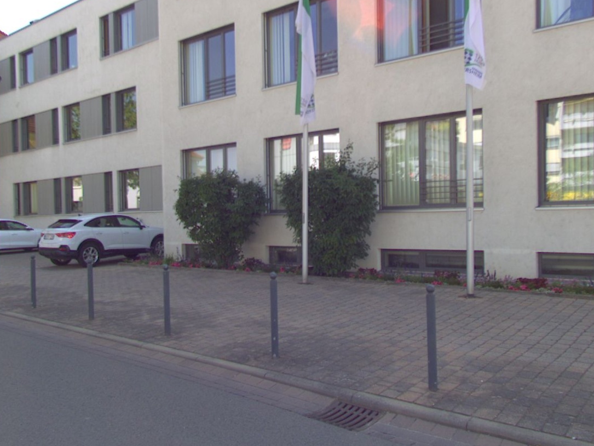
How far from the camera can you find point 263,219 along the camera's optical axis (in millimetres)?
14446

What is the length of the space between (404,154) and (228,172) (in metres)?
4.22

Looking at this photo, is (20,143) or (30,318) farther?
(20,143)

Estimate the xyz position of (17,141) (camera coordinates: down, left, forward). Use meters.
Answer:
(-4.25, 14.98, 28.48)

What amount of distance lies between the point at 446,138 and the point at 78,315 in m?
8.25

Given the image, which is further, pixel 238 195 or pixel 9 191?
pixel 9 191

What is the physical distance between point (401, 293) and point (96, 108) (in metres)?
18.5

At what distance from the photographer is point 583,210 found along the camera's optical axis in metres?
10.1

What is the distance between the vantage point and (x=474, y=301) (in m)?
8.77

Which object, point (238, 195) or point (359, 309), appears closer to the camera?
point (359, 309)

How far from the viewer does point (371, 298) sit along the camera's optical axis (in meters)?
9.35

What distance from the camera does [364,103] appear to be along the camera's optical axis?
12.6 metres

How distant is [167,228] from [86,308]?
7922 mm

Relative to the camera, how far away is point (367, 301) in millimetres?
9063

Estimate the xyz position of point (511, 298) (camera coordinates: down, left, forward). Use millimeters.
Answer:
(1172, -3406, 8884)

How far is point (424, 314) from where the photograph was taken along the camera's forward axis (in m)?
7.94

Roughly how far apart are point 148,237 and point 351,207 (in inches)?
346

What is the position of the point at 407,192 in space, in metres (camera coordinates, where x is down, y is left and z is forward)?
(-0.70, -2.55, 12.80)

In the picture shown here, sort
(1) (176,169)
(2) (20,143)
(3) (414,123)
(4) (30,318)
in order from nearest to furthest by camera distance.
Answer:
(4) (30,318), (3) (414,123), (1) (176,169), (2) (20,143)

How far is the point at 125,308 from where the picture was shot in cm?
914

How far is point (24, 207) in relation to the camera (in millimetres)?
27801

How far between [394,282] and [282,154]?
5.56 m

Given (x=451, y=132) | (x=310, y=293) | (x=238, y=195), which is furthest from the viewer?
(x=238, y=195)
